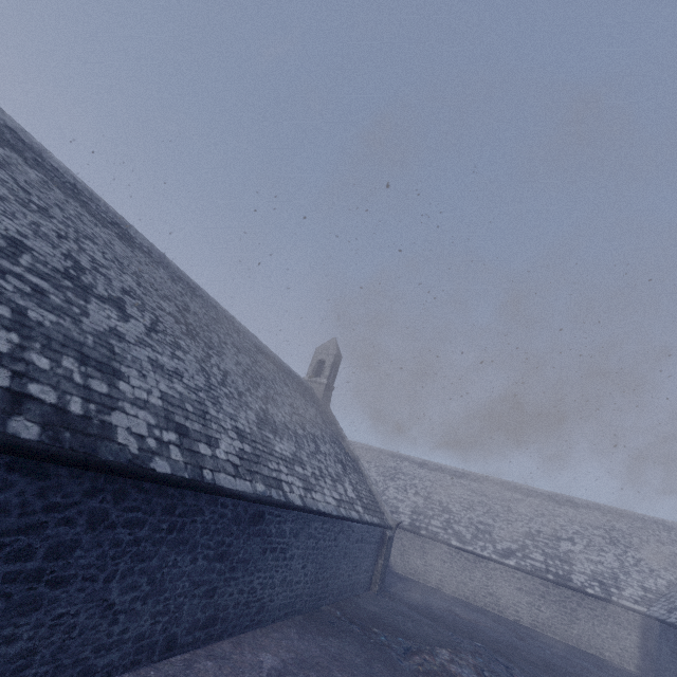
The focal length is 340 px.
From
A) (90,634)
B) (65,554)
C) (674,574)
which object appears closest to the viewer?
(65,554)

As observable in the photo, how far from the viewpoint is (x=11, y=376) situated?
13.7 ft

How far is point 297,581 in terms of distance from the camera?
9.92 metres

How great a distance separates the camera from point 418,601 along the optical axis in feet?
56.7

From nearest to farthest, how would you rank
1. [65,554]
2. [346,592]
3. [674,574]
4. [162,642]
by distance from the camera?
1. [65,554]
2. [162,642]
3. [346,592]
4. [674,574]

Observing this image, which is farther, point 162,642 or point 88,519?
point 162,642

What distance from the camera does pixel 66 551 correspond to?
175 inches

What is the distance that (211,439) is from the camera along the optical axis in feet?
24.1

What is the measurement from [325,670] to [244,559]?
9.74 ft

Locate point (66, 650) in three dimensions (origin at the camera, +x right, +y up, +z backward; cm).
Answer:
(-366, -419, -455)

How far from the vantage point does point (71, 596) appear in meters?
4.55

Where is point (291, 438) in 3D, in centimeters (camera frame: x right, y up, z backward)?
(-169, -359, -1214)

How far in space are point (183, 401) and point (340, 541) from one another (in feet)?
28.4

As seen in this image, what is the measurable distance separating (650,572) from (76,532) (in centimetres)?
3083

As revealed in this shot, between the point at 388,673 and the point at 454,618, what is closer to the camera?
the point at 388,673

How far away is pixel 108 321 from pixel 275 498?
5441 mm

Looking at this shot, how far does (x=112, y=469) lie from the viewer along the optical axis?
4.70 metres

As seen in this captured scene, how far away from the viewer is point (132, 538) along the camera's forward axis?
5.25 meters

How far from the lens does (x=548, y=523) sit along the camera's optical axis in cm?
2538

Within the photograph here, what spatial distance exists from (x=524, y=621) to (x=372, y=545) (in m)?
13.1

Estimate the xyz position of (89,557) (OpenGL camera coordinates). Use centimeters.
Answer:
(-347, -305, -471)

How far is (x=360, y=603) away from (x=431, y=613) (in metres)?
4.75

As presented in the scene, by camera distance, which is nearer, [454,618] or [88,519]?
[88,519]
